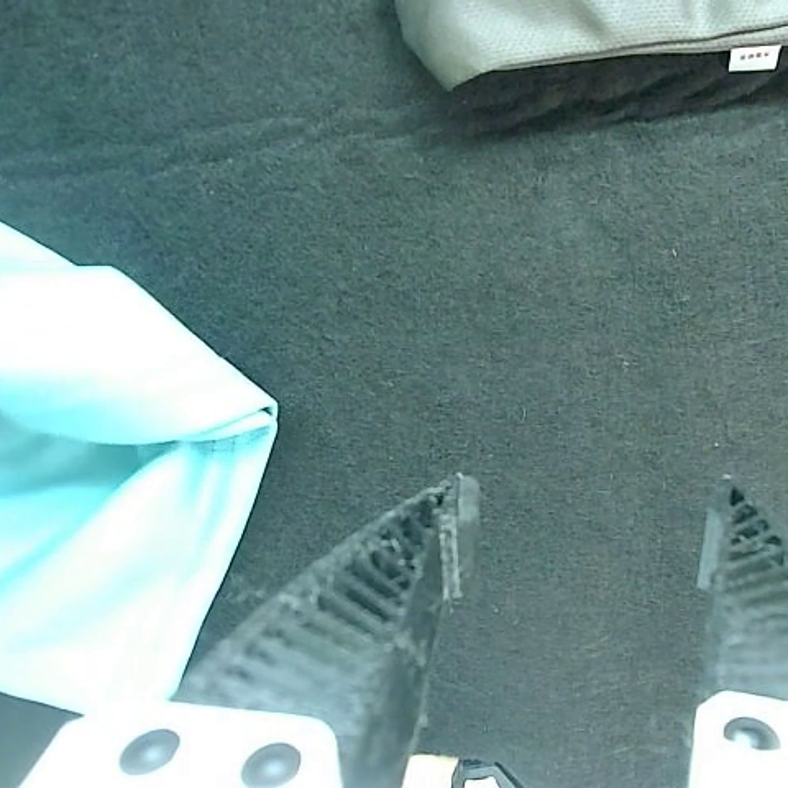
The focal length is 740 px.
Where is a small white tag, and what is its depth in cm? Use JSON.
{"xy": [747, 58], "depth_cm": 21.5}
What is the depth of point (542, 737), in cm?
25.9
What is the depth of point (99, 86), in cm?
22.7
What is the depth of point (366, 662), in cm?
8.9
